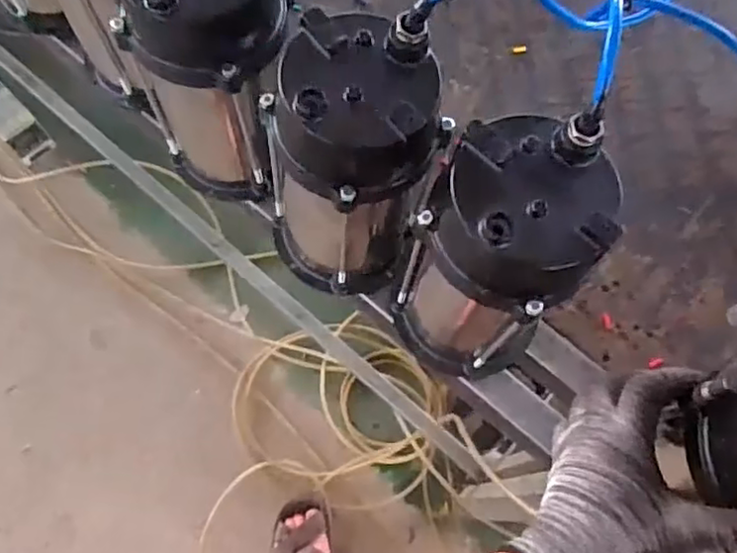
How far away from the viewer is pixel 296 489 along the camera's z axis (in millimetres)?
1283

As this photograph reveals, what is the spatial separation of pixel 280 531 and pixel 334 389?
0.962ft

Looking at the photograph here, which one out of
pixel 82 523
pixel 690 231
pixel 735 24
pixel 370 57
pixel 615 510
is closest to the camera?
pixel 615 510

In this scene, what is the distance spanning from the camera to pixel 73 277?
52.64 inches

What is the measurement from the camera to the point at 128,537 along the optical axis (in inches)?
49.29

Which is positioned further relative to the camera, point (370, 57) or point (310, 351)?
point (310, 351)

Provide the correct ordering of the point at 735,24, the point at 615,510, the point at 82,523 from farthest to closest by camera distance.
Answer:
the point at 82,523
the point at 735,24
the point at 615,510

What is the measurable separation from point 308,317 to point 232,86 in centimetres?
78.7

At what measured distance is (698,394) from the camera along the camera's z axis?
0.40 m

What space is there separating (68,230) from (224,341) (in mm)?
425

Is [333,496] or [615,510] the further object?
[333,496]

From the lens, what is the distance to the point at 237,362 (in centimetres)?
138.9

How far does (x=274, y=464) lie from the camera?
1286mm

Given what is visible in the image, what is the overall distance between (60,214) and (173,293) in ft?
1.07

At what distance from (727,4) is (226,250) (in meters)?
0.94

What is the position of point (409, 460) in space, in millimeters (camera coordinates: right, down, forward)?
(81, 367, 1280)

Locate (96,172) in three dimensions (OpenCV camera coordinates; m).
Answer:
(-0.627, -0.240, 1.485)

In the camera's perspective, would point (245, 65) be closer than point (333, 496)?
Yes

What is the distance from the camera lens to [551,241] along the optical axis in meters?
0.42

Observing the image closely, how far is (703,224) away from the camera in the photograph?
0.69 metres

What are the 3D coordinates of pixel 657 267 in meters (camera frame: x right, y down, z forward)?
(0.298, -0.009, 0.654)

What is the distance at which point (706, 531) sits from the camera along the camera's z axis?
1.197 feet

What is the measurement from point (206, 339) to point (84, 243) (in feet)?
1.15
